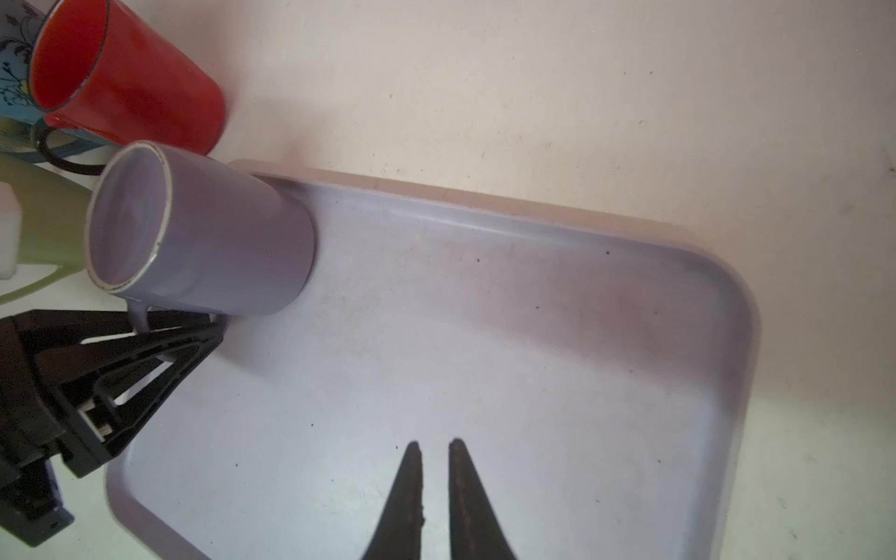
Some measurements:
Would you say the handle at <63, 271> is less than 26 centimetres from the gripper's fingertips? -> No
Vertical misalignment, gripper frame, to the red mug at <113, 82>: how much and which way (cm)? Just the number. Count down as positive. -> -10.4
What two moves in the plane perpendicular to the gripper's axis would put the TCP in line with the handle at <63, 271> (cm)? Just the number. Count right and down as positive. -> (-33.2, 3.5)
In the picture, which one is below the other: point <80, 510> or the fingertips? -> Point <80, 510>
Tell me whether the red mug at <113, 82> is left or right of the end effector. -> left
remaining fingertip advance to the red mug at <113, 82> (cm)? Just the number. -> 17.9
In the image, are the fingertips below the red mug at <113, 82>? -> Yes
